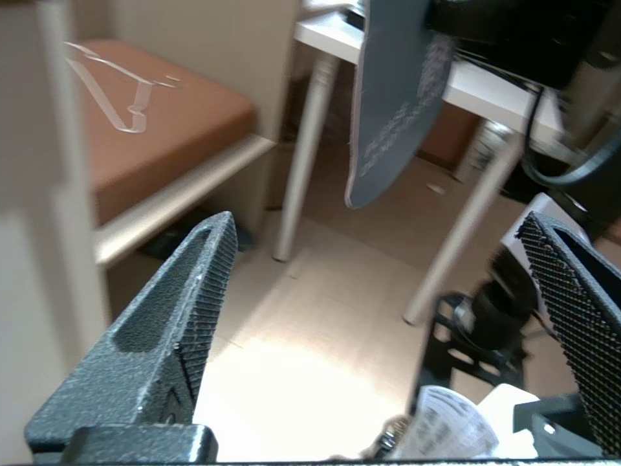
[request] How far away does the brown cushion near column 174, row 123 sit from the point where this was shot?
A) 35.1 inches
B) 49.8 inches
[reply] A
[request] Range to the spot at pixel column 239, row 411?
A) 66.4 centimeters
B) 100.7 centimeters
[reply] B
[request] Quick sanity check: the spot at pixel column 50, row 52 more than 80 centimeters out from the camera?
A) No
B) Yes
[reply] A
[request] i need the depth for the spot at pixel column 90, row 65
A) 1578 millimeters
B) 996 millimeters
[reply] B
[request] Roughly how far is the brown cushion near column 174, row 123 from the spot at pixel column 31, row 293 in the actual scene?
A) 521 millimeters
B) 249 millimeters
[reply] A
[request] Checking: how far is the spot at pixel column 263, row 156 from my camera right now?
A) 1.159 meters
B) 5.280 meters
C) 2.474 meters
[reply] A
